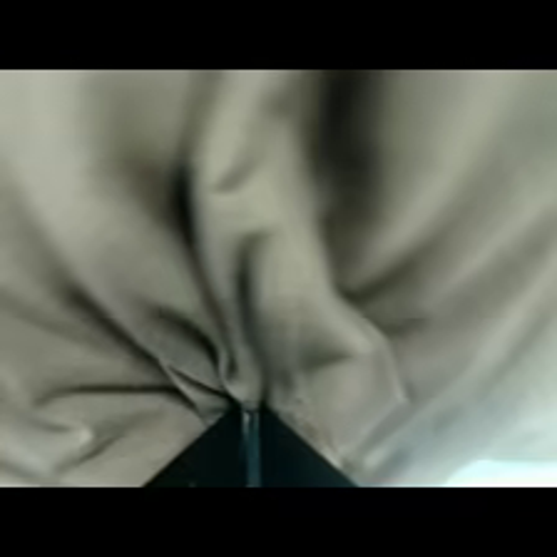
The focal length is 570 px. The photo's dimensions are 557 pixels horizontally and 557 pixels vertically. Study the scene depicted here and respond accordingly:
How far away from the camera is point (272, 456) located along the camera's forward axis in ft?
0.49

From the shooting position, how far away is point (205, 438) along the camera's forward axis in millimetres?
158

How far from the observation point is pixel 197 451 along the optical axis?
5.89 inches

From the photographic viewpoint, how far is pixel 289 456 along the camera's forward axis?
147 millimetres

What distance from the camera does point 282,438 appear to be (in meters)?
0.16
